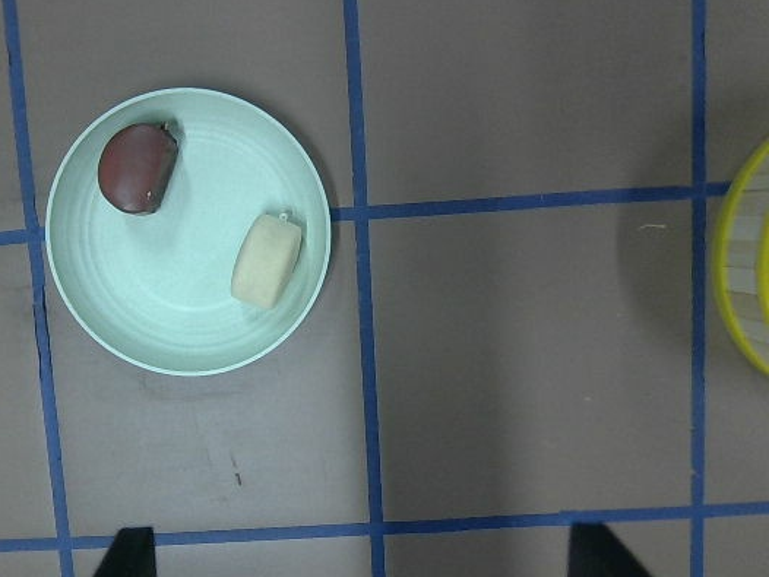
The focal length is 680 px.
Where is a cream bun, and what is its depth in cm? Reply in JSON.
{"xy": [268, 259], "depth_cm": 45.6}
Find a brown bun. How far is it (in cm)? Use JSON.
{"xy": [138, 168], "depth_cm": 45.3}
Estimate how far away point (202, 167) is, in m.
0.489
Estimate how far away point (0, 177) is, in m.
0.496
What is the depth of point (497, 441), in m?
0.507
